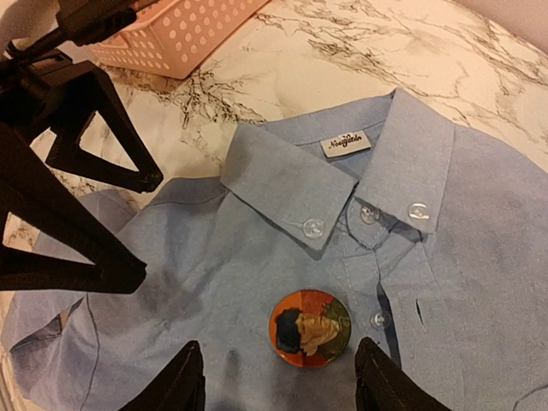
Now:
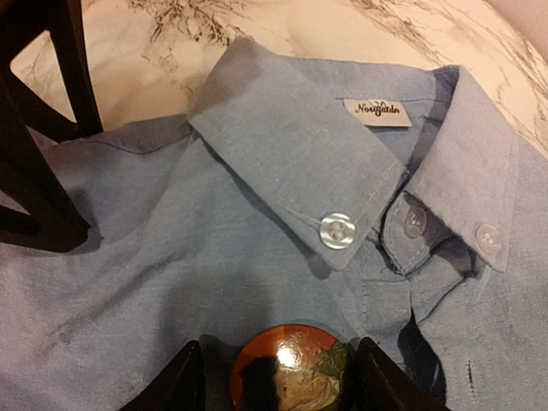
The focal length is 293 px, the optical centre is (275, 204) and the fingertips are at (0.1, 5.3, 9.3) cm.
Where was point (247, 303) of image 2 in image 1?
[273, 281]
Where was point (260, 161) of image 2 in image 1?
[266, 198]
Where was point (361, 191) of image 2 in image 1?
[326, 202]
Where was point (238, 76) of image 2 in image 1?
[245, 149]
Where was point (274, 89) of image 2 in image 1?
[266, 153]
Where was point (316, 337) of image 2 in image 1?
[320, 296]
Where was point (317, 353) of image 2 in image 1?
[322, 305]
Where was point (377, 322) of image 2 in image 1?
[357, 282]
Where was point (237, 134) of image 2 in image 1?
[251, 185]
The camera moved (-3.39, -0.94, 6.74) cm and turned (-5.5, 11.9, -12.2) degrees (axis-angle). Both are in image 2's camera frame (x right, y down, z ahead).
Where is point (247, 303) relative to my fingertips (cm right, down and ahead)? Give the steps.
In image 1: (273, 281)
Lens distortion: small
Without the rotation = (273, 281) rotated by (5.5, -11.9, 12.2) degrees = (199, 245)
Shift in y = 245 − 303 = -58 px
Pixels from centre = 245 − 204 = 41 px
Depth = (focal length × move down − pixels from centre × move ahead) ÷ shift = (293 × (-0.94) − 41 × 6.74) ÷ (-58) = (-275.42 − 276.34) ÷ (-58) = -551.76 ÷ (-58) = 9.5 cm
Right of the camera ≈ -1.0 cm
Down from the camera ≈ 3.4 cm
Offset = (right, down, depth) − fingertips = (-1.0, 3.4, 9.5) − (0.1, 5.3, 9.3) = (-1.1, -1.9, 0.2) cm
If I closed now, would that point be between the fingertips? maybe
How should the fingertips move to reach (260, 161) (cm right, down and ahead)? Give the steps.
In image 1: (266, 198)
Lens distortion: small
Without the rotation = (266, 198) rotated by (5.5, -11.9, 12.2) degrees = (209, 161)
Shift in x = 209 − 260 = -51 px
Pixels from centre = 209 − 275 = -66 px
Depth = (focal length × move right − pixels from centre × move ahead) ÷ shift = (293 × (-3.39) − (-66) × 6.74) ÷ (-51) = (-993.27 − (-444.84)) ÷ (-51) = -548.43 ÷ (-51) = 10.8 cm
Right of the camera = (x − centre x) × depth ÷ focal length = (260 − 275) × 10.8 ÷ 293 = -0.6 cm
Down from the camera = (y − centre y) × depth ÷ focal length = (161 − 204) × 10.8 ÷ 293 = -1.6 cm
Offset = (right, down, depth) − fingertips = (-0.6, -1.6, 10.8) − (0.1, 5.3, 9.3) = (-0.7, -6.9, 1.5) cm
If I closed now, would that point be between the fingertips? no
